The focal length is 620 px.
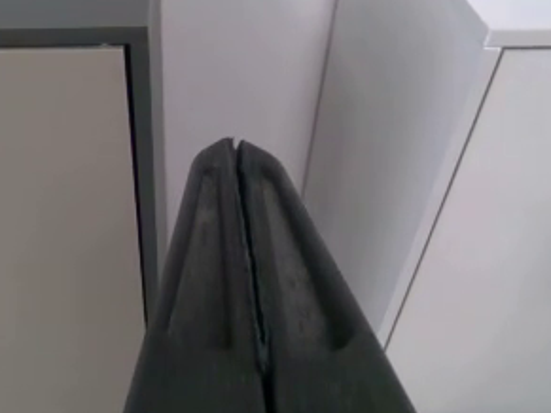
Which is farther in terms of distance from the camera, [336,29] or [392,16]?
[336,29]

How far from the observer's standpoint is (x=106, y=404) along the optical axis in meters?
0.588

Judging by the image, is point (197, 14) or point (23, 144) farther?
point (197, 14)

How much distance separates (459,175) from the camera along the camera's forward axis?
409mm

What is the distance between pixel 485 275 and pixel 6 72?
1.191 feet

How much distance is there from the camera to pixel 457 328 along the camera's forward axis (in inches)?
21.41

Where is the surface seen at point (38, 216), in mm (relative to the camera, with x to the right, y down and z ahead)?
(-156, 7, 398)

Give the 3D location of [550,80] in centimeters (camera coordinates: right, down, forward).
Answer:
(14.6, -6.9, 36.6)

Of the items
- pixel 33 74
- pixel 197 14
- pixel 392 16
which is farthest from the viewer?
pixel 197 14

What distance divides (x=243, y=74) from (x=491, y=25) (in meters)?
0.381

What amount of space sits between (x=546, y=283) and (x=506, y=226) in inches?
3.35

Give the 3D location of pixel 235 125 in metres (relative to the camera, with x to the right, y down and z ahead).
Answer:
(-0.050, -0.095, 0.742)

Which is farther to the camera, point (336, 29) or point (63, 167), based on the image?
point (336, 29)

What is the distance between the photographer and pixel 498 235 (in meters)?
0.459

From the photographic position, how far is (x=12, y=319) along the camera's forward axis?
1.565 feet

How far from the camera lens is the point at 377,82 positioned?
0.523 metres

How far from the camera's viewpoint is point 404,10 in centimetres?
46.1

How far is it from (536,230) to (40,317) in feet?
1.206

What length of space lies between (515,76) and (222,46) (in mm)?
368

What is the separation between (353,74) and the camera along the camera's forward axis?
590 millimetres

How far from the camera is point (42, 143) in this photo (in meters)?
0.355

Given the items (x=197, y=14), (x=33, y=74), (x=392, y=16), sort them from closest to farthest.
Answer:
(x=33, y=74) < (x=392, y=16) < (x=197, y=14)

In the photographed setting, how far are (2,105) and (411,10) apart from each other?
27.9 cm
